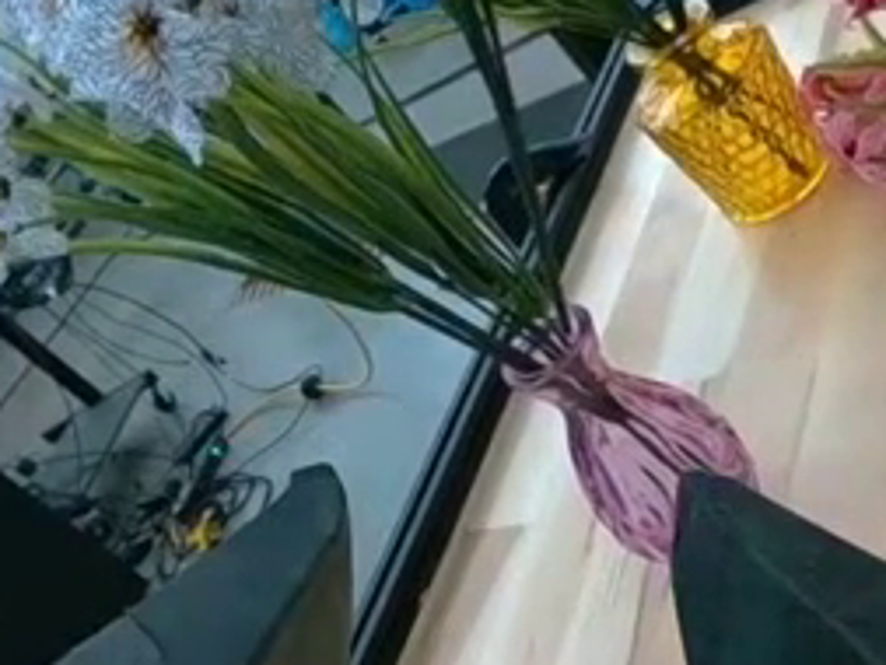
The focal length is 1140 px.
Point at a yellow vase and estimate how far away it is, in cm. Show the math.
Position in the image: (726, 117)
Endpoints: (675, 49), (811, 190)
Size in the image = sqrt((811 - 675)^2 + (190 - 49)^2) = 196 px
True size: about 9.3 cm
Depth = focal length * true size / size in the image = 1140 * 9.3 / 196 = 54.1 cm
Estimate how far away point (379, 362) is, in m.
2.868
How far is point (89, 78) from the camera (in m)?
0.224
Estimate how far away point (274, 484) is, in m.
2.790
